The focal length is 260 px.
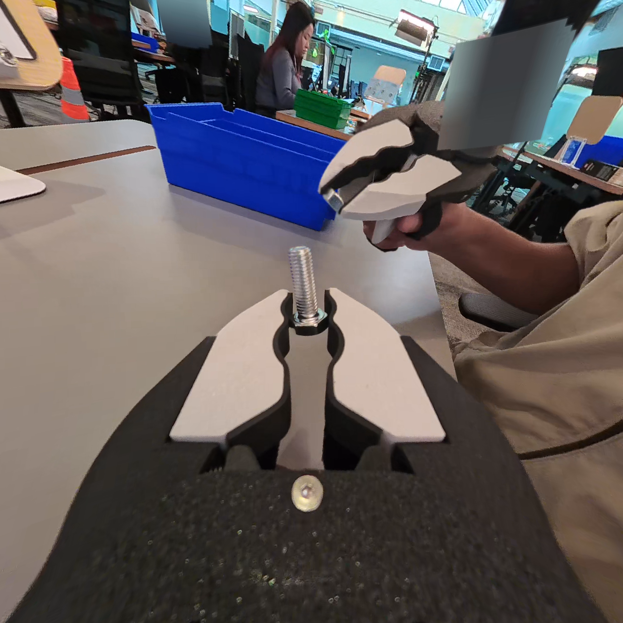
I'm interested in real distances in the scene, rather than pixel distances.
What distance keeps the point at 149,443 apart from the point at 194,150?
1.425ft

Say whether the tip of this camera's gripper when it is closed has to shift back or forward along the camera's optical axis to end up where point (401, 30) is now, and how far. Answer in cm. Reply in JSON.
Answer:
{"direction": "forward", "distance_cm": 180.1}

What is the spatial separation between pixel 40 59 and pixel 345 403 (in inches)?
18.47

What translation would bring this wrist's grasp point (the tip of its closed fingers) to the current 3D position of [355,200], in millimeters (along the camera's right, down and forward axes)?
(29, -60, 20)

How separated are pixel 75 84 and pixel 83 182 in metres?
1.516

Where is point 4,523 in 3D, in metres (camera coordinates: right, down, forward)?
(-0.142, 0.098, 0.121)

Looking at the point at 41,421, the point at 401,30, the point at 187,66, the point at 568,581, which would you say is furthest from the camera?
the point at 187,66

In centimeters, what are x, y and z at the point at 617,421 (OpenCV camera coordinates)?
(24.5, 8.8, 20.9)

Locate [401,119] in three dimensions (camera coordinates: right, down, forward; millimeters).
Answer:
(69, -146, 199)

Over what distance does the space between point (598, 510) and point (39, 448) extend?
374 mm

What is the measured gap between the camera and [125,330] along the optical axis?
0.691ft

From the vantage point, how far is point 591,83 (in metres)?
1.884

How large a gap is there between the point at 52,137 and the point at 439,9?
296.75 inches

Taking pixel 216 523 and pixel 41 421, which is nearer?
pixel 216 523

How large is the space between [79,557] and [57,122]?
13.291ft

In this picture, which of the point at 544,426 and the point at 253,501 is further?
the point at 544,426

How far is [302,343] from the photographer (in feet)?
0.796

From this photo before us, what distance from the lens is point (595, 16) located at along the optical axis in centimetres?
393.8

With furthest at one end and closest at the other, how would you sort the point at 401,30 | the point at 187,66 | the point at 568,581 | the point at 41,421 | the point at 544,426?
the point at 187,66 > the point at 401,30 > the point at 544,426 > the point at 41,421 > the point at 568,581

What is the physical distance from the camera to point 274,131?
0.518m

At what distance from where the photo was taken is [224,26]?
4.556 metres

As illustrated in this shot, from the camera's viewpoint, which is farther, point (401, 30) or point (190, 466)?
point (401, 30)

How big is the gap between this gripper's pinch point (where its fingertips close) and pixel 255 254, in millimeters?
212

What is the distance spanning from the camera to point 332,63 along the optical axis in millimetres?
4347

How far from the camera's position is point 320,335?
255 millimetres

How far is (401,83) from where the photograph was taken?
1.974 m

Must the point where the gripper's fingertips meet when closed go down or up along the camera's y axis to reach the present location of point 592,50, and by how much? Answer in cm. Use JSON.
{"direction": "up", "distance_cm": 374.1}
